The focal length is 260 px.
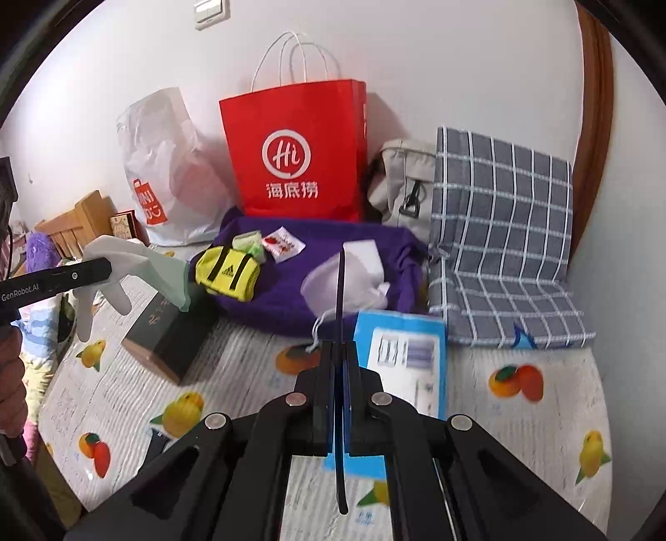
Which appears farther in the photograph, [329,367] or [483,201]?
[483,201]

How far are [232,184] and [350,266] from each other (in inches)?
13.64

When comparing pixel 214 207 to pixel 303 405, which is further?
pixel 214 207

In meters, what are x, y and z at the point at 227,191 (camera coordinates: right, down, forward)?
(-0.226, -0.186, 0.466)

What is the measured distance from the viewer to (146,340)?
0.229 m

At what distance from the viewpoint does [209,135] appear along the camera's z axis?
0.470m

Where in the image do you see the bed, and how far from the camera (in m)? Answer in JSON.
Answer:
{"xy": [258, 374], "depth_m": 0.270}

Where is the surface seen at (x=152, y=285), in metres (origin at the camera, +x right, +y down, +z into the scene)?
(-0.174, 0.002, 0.195)

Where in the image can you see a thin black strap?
(341, 291)

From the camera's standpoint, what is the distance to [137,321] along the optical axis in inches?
9.86

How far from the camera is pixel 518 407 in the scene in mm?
210

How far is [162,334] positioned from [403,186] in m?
0.407

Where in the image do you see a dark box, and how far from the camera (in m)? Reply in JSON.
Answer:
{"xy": [175, 332], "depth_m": 0.247}

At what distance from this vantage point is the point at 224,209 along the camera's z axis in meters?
0.466

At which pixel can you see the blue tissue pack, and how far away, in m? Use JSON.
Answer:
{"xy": [404, 357], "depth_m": 0.213}

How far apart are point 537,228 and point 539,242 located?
24mm

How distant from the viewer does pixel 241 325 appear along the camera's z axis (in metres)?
0.322

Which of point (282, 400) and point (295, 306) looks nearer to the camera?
point (282, 400)

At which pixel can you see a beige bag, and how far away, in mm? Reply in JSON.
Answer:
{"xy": [399, 191], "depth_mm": 402}

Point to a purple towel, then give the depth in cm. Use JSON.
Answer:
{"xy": [291, 291], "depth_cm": 35.8}

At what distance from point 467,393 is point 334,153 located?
375mm

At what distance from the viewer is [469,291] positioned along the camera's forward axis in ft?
1.053

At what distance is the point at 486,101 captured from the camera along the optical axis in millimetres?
332
